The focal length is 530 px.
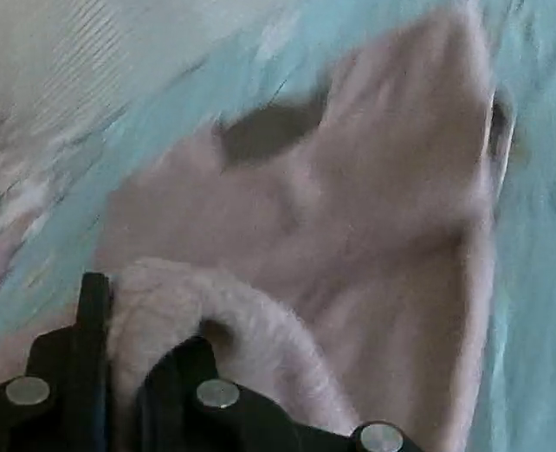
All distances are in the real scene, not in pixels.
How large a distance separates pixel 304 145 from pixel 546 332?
11.05 inches

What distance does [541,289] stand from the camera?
0.246 m

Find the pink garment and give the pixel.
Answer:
(364, 188)

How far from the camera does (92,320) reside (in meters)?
0.096

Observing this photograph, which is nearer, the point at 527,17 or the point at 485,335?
the point at 485,335

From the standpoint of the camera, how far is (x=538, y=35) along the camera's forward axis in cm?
33.3

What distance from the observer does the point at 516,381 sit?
227 mm

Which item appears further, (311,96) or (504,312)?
(311,96)

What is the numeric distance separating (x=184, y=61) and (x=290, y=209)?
0.353 meters

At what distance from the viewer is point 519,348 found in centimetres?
23.6

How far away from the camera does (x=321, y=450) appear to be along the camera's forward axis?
8.0 cm

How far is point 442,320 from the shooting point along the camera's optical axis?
0.283 meters

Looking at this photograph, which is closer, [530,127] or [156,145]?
[530,127]

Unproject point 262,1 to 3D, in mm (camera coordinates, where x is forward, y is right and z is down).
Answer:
(586, -8, -259)

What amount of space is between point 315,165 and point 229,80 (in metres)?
0.235

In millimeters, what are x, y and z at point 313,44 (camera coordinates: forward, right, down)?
(533, 43, -184)

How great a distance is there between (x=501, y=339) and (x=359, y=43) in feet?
1.068

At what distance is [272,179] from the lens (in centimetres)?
46.4
